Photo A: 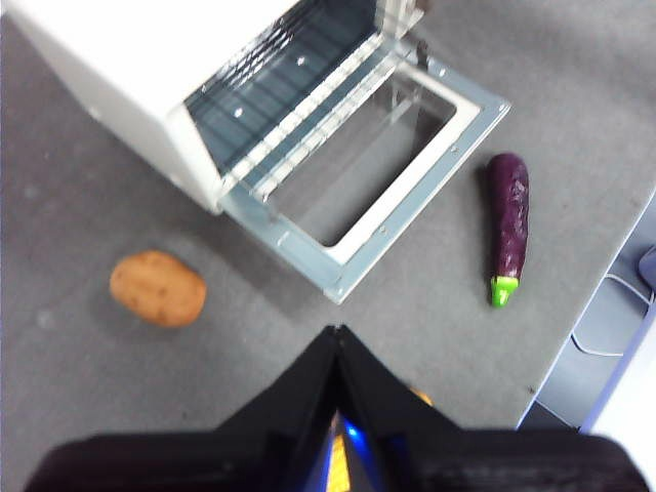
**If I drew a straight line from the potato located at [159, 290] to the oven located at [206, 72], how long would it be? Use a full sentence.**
Measured in 3D, the distance from the potato located at [159, 290] to the oven located at [206, 72] is 0.207 meters.

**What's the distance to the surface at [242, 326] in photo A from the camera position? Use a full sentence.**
The surface at [242, 326] in photo A lies at roughly 0.475 meters from the camera.

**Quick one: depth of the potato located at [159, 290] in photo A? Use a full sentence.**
The camera depth at the potato located at [159, 290] in photo A is 0.432 meters.

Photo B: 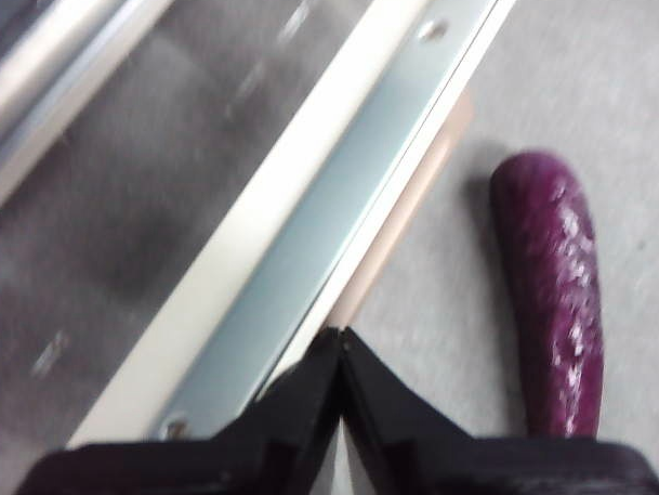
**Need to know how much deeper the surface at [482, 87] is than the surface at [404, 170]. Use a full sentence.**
The surface at [482, 87] is farther from the camera than the surface at [404, 170] by 0.148 meters.

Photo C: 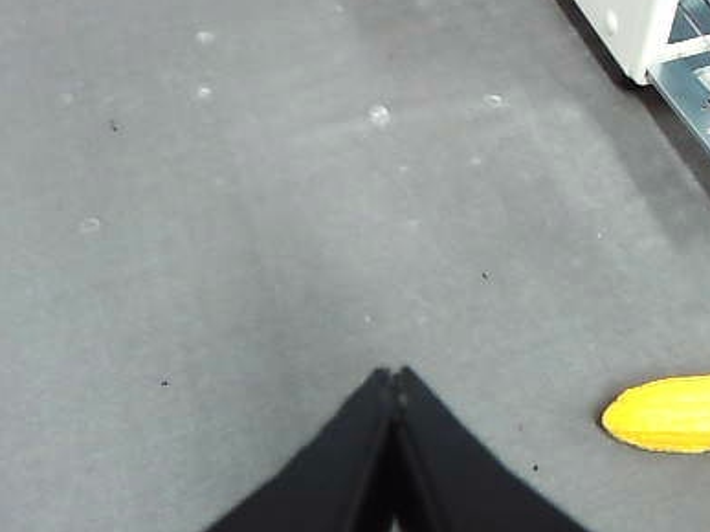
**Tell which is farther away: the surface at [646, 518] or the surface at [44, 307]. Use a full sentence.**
Looking at the surface at [646, 518] and the surface at [44, 307], the one further back is the surface at [44, 307].

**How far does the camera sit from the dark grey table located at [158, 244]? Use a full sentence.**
The image puts the dark grey table located at [158, 244] at a depth of 0.597 meters.

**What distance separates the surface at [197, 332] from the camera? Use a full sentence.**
The depth of the surface at [197, 332] is 0.552 meters.

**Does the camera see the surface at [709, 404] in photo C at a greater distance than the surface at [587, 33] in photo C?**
no

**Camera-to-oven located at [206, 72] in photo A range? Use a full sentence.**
The camera is separated from the oven located at [206, 72] in photo A by 0.326 meters.

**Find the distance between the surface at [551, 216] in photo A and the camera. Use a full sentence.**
The distance between the camera and the surface at [551, 216] in photo A comes out to 0.513 meters.

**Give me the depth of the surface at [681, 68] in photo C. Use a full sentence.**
The camera is separated from the surface at [681, 68] in photo C by 0.598 meters.

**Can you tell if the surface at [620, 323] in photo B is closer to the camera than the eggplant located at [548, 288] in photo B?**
no

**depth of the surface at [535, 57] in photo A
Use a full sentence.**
Seen from the camera, the surface at [535, 57] in photo A lies at a depth of 0.583 meters.

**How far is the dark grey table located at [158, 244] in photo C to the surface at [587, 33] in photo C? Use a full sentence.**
The straight-line distance between the dark grey table located at [158, 244] in photo C and the surface at [587, 33] in photo C is 0.391 meters.

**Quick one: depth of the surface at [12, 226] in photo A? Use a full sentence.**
Seen from the camera, the surface at [12, 226] in photo A lies at a depth of 0.511 meters.

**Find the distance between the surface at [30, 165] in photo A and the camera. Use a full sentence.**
The camera depth at the surface at [30, 165] in photo A is 0.536 meters.

